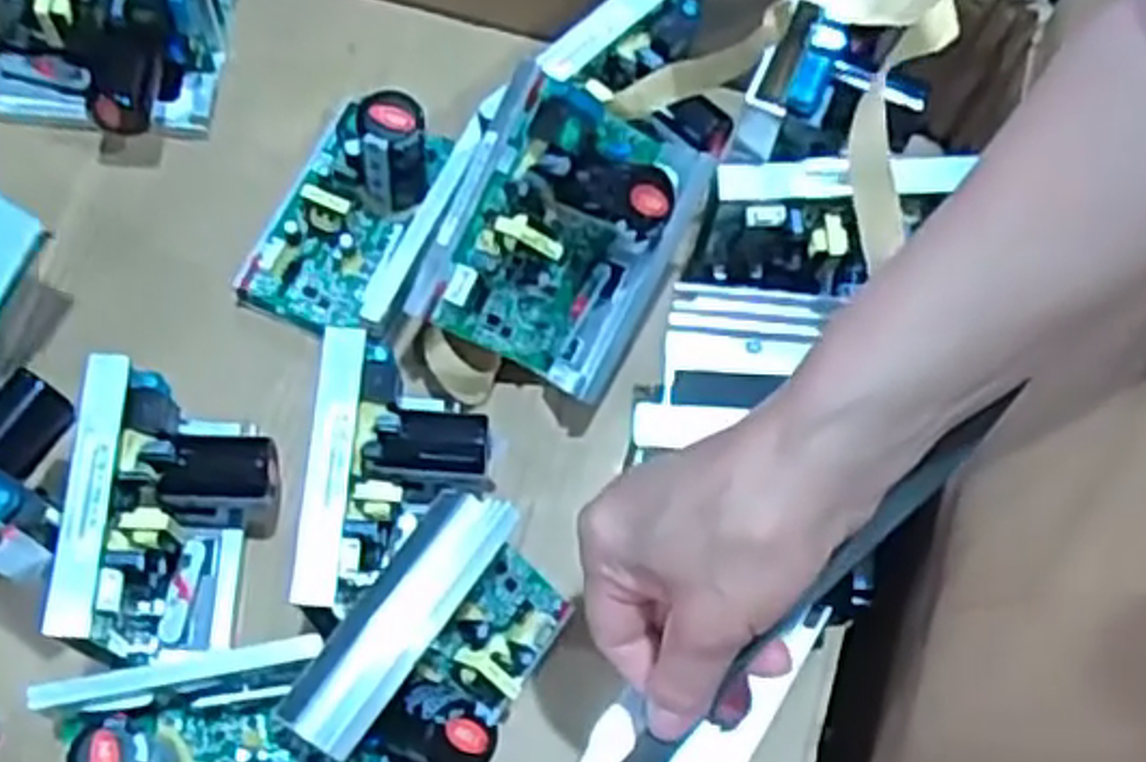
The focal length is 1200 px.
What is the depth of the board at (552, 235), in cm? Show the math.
Edges: (624, 120), (499, 362)
Physical span ≈ 11.3 cm
Span in pixels = √((624 - 499)² + (362 - 120)²) = 272 px
Depth = focal length · physical span / span in pixels = 1200 · 11.3 / 272 = 49.9 cm
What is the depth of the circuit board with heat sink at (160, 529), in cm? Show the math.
Edges: (156, 374), (107, 664)
Physical span ≈ 11.4 cm
Span in pixels = √((156 - 107)² + (664 - 374)²) = 294 px
Depth = focal length · physical span / span in pixels = 1200 · 11.4 / 294 = 46.5 cm
